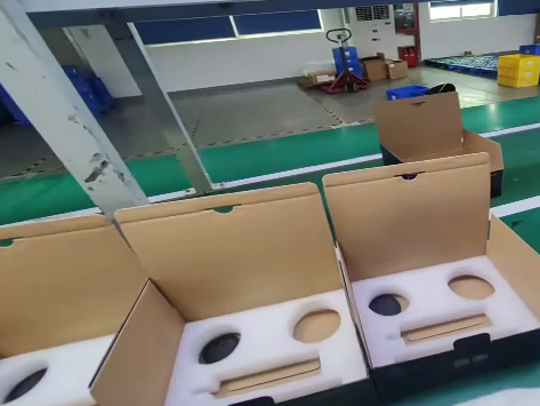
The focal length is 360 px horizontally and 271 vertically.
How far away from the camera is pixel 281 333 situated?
48.8cm

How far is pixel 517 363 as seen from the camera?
368mm

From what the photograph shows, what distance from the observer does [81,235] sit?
1.497 ft

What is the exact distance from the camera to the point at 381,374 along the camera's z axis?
36.7 cm

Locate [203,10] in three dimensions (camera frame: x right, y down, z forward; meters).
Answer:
(-0.124, -0.474, 0.681)

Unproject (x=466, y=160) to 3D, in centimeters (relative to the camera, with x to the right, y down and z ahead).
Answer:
(23.3, -6.6, 38.4)

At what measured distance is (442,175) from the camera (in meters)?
0.40

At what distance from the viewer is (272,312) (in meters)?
0.51

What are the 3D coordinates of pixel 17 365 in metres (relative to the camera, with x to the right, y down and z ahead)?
(-0.281, 0.248, 0.570)

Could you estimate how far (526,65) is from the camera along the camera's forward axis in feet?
12.61

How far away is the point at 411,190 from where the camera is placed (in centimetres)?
41.0

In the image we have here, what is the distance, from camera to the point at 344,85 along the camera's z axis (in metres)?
4.91
